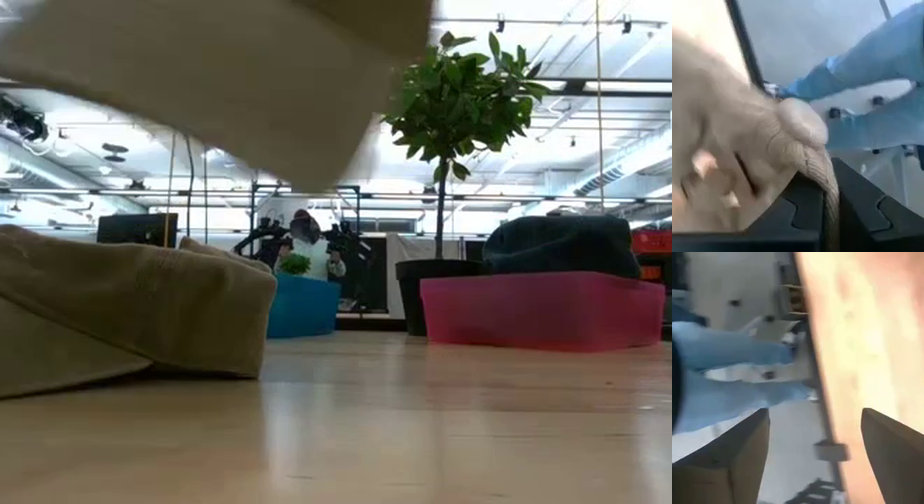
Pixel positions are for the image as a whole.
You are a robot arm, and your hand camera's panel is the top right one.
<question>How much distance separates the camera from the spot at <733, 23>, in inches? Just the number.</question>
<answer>17.1</answer>
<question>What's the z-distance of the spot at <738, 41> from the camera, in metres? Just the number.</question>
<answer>0.431</answer>
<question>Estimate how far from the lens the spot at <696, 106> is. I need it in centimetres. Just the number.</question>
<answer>13.6</answer>
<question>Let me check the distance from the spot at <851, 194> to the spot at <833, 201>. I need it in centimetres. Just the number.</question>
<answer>0.8</answer>
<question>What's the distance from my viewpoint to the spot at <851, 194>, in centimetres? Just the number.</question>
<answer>7.7</answer>
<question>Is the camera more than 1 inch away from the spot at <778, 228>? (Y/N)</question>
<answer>Y</answer>
